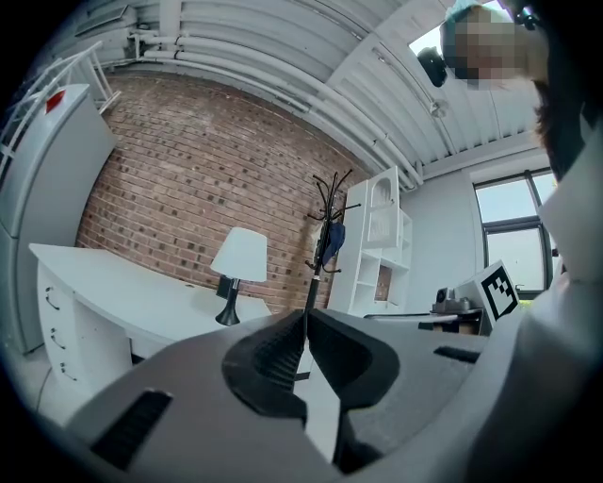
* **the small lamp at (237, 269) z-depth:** 42.4 centimetres
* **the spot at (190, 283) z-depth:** 75.7 centimetres
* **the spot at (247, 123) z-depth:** 100.9 centimetres
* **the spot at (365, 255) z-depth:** 110.7 centimetres
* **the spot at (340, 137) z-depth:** 144.1 centimetres
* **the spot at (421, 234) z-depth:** 154.1 centimetres
